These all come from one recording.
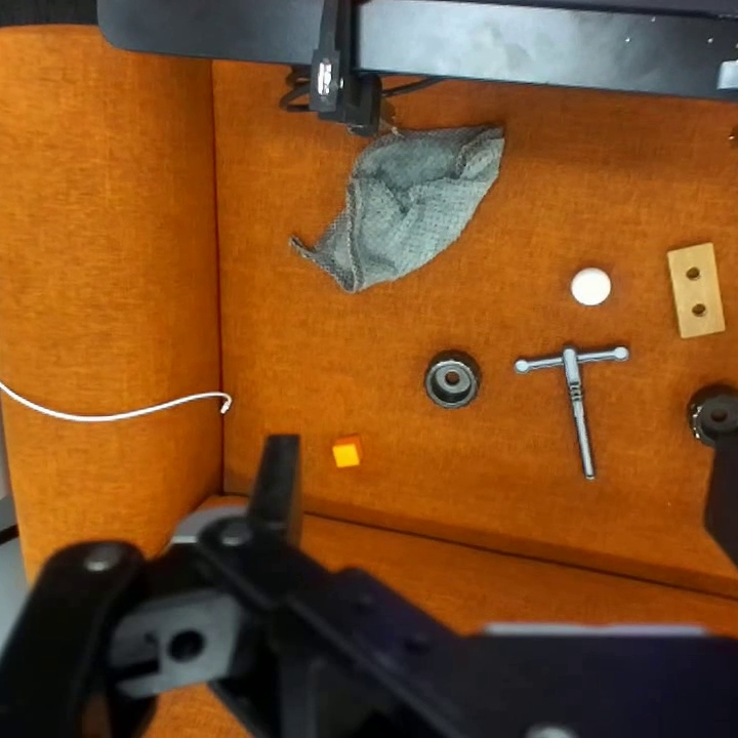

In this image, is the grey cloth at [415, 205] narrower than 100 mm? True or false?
false
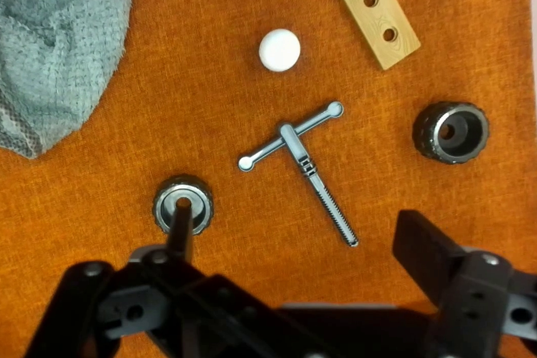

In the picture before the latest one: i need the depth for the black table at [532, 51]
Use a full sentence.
The z-distance from the camera to the black table at [532, 51] is 423 mm.
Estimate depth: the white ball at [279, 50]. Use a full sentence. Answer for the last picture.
The depth of the white ball at [279, 50] is 326 mm.
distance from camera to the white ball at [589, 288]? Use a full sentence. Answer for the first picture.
From where the picture was taken, the white ball at [589, 288] is about 737 mm away.
